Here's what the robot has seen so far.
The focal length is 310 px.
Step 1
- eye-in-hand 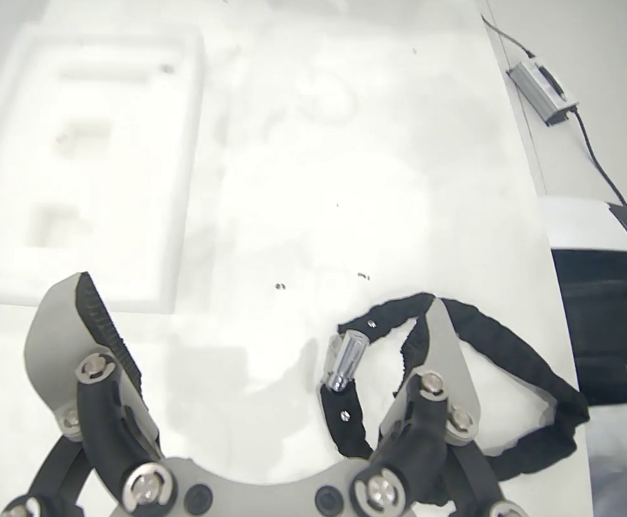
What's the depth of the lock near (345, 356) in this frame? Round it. The camera is 10 inches from the lock near (345, 356).
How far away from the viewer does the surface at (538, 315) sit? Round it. The surface at (538, 315) sits about 13 inches away.
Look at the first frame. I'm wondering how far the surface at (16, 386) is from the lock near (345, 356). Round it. They're about 11 inches apart.
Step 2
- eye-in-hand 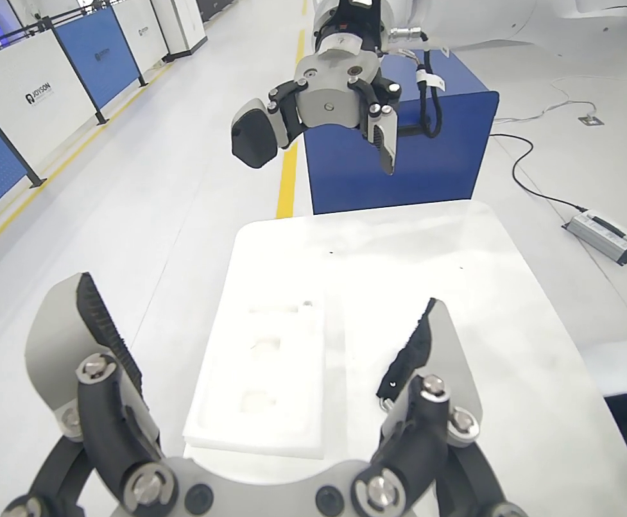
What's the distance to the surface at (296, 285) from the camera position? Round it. 23 inches, roughly.
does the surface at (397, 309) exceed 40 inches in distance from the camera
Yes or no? No.
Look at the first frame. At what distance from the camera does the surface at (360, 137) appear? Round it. 14 inches or so.
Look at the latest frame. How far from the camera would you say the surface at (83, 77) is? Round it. The depth is 132 inches.
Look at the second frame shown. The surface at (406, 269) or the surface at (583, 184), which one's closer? The surface at (406, 269) is closest.
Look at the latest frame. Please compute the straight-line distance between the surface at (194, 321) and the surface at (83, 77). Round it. Close to 152 inches.
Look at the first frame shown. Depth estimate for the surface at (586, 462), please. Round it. Somewhere near 11 inches.
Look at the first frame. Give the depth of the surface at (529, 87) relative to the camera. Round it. Roughly 52 inches.
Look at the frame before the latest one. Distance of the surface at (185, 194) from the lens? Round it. Roughly 11 inches.
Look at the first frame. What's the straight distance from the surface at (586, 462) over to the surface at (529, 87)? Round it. About 58 inches apart.
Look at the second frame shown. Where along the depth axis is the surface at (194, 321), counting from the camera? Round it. Roughly 53 inches.
